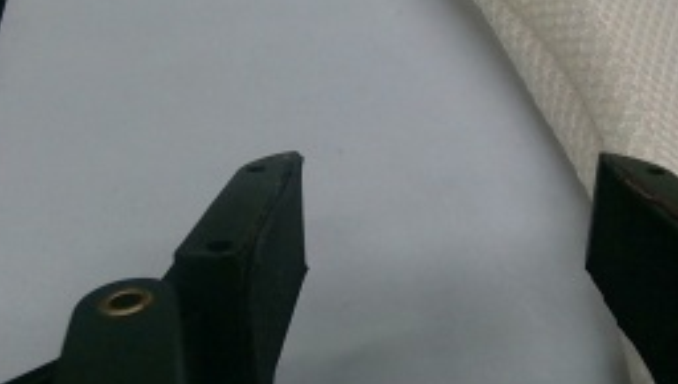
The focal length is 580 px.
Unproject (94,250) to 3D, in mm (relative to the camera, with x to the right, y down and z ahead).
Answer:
(-58, 14, 142)

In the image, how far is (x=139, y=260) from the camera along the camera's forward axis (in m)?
0.140

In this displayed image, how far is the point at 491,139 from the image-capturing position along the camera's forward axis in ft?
0.525

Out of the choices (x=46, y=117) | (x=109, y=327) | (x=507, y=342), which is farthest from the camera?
(x=46, y=117)

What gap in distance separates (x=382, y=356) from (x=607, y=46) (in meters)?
0.118

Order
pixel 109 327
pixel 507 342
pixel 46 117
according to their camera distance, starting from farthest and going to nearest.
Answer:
1. pixel 46 117
2. pixel 507 342
3. pixel 109 327

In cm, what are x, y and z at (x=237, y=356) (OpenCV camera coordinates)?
(-1.2, 2.0, 7.4)

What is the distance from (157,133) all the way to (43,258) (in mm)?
43

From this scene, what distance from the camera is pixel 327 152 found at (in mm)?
159

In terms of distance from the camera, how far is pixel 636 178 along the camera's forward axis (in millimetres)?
85

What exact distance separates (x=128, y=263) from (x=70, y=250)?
1.5 cm

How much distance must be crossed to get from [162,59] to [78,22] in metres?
0.036

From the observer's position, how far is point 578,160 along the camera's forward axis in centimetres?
15.4

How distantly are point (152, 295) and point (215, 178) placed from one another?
3.43 inches

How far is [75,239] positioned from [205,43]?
2.99 inches

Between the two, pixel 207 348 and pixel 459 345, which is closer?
pixel 207 348

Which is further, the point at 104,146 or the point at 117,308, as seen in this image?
the point at 104,146

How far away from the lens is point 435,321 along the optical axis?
12.9 centimetres

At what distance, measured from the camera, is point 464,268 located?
0.448ft

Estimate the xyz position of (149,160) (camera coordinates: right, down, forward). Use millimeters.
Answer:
(-50, -9, 159)

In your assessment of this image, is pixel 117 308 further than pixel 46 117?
No

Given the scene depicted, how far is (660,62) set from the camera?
0.571ft

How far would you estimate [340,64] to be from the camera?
0.180 m
